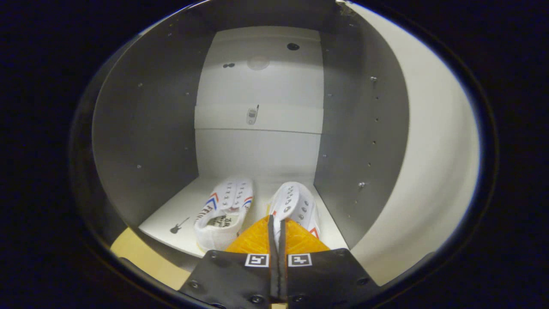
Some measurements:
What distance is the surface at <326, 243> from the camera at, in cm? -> The surface at <326, 243> sits about 16.9 cm away.
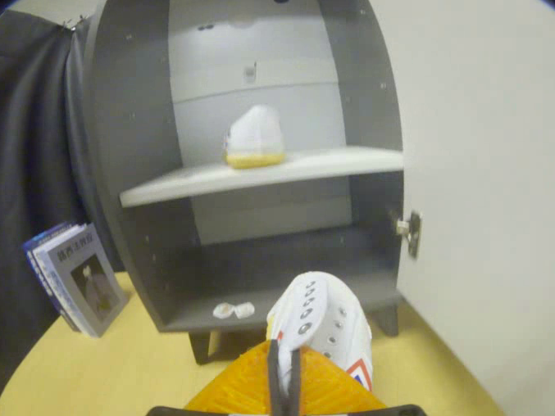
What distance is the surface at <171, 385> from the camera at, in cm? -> The surface at <171, 385> sits about 32.4 cm away.
